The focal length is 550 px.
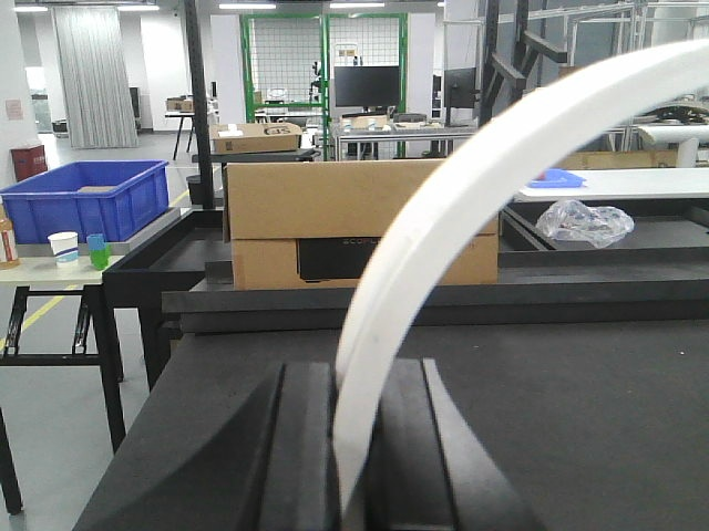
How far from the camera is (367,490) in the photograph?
8.0 centimetres

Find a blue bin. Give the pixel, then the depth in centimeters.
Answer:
[83,199], 147.6 centimeters

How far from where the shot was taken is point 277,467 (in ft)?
0.251

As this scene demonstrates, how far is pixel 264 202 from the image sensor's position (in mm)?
942

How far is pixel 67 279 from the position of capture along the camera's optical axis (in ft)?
4.402

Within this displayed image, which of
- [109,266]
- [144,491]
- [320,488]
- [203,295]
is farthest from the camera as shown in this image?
[109,266]

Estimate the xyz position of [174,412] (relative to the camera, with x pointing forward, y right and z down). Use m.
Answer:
(0.753, -0.224, 0.237)

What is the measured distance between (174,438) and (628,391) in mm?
626

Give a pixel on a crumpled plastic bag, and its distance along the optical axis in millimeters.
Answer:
(582,221), 1667 millimeters

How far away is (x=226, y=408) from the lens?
0.749 metres

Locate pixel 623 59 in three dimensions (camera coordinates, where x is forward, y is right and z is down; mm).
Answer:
(84, 44, -28)

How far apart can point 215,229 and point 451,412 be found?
66.74 inches

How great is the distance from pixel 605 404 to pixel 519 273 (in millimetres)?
466

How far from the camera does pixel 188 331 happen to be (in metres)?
0.961

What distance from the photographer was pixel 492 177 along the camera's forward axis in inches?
3.07

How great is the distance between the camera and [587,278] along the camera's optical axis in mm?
1166

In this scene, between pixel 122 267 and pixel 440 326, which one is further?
pixel 122 267

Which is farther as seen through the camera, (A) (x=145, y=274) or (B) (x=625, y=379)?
(A) (x=145, y=274)

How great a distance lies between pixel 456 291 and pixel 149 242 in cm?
90.2
